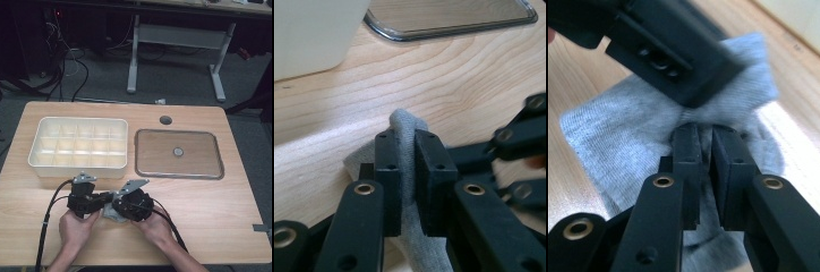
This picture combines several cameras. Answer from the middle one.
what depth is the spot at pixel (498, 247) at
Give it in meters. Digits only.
0.054
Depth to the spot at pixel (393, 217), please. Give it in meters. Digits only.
0.085
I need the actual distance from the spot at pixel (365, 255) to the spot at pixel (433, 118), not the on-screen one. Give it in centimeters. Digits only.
23.4
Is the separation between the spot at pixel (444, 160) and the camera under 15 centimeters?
yep
